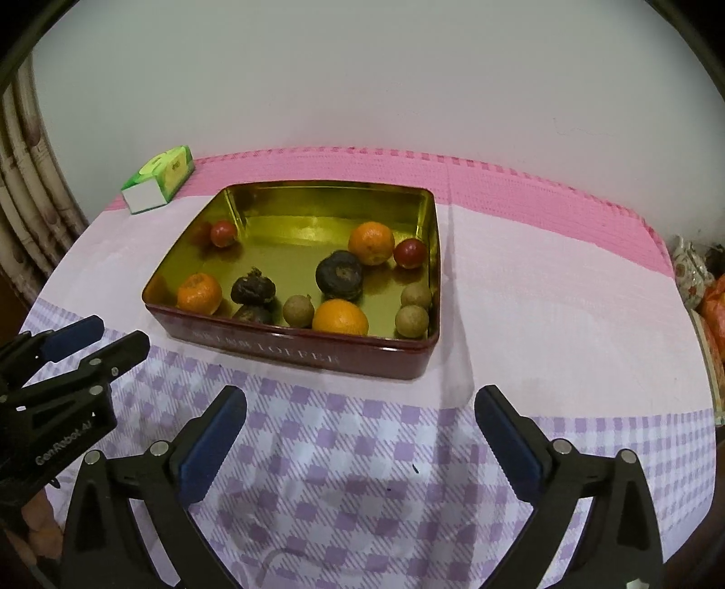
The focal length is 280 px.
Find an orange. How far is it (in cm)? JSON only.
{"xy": [335, 316], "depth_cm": 18.5}
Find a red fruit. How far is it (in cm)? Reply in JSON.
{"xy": [411, 252], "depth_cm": 23.5}
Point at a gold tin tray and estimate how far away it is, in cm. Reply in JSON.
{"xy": [290, 225], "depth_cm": 29.5}
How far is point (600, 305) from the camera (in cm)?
22.5
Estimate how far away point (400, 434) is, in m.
0.168
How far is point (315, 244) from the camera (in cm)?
27.6
